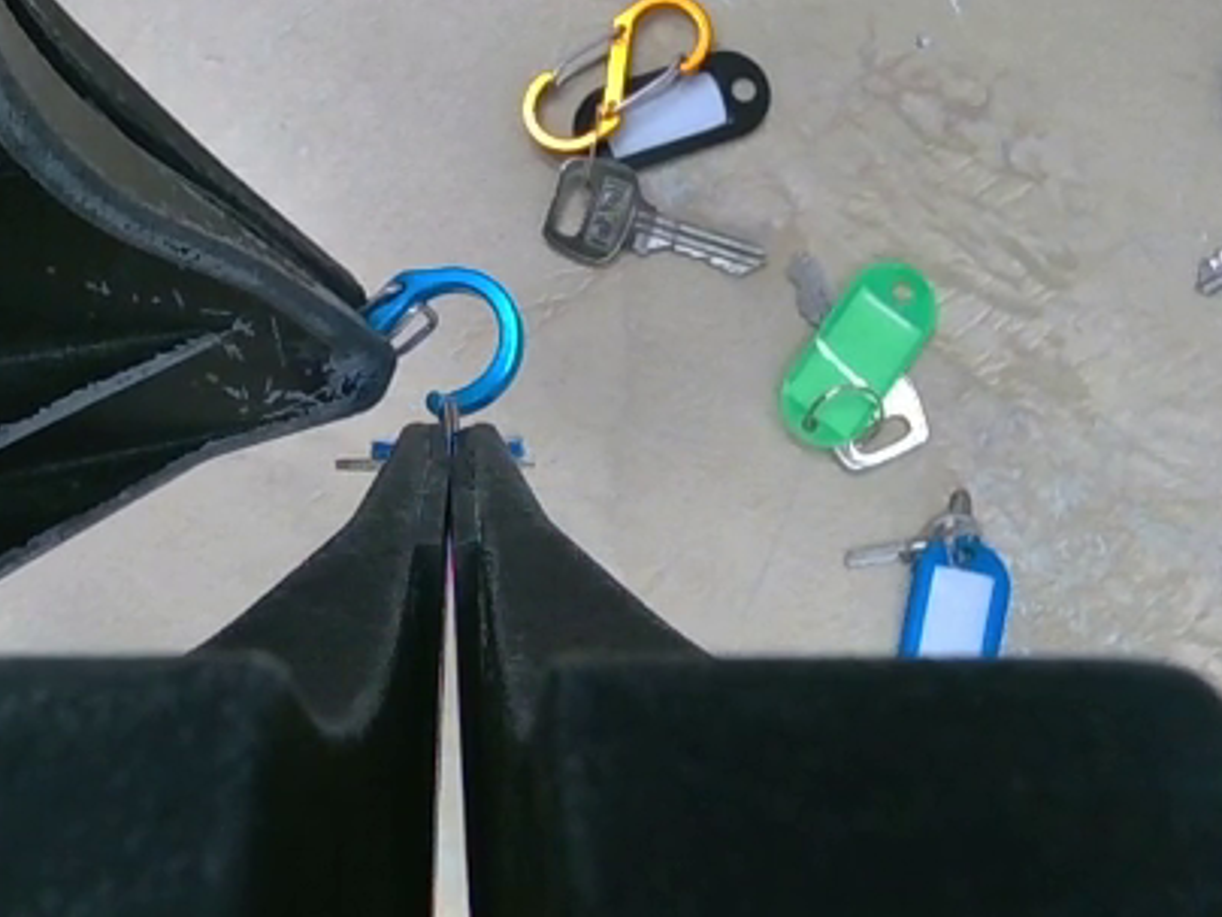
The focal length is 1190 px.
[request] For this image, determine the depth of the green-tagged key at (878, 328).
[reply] Along the camera's viewing axis, the green-tagged key at (878, 328) is 280 mm out.
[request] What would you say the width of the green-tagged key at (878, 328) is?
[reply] The span of the green-tagged key at (878, 328) from edge to edge is 22 mm.
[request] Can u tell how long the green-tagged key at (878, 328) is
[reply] At its longest, the green-tagged key at (878, 328) measures roughly 50 mm.
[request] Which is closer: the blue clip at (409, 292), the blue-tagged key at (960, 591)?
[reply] In this photo, of the blue clip at (409, 292) and the blue-tagged key at (960, 591), the one closer to the camera is the blue clip.
